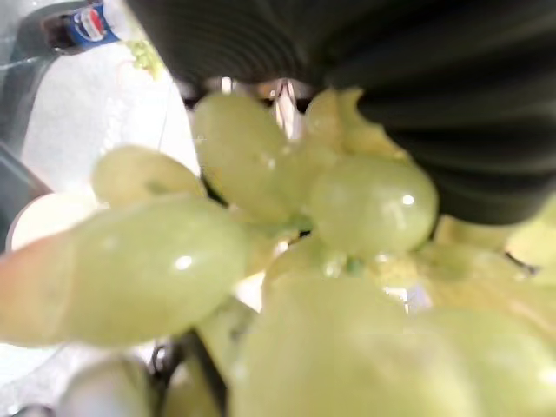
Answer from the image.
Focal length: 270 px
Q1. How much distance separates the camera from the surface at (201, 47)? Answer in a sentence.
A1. The surface at (201, 47) appears at a camera distance of 68 mm.

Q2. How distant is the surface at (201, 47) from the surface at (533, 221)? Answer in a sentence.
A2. From the surface at (533, 221) to the surface at (201, 47) it is 93 mm.

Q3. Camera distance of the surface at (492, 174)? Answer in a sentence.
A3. The distance between the lens and the surface at (492, 174) is 63 mm.

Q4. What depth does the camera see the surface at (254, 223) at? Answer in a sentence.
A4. The distance from the camera to the surface at (254, 223) is 84 mm.

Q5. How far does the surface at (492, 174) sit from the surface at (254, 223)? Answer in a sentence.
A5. The distance separating the surface at (254, 223) and the surface at (492, 174) is roughly 62 mm.

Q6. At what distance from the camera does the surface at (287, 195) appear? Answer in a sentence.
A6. The camera is separated from the surface at (287, 195) by 86 mm.

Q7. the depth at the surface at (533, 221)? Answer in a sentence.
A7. The surface at (533, 221) sits 67 mm from the camera.

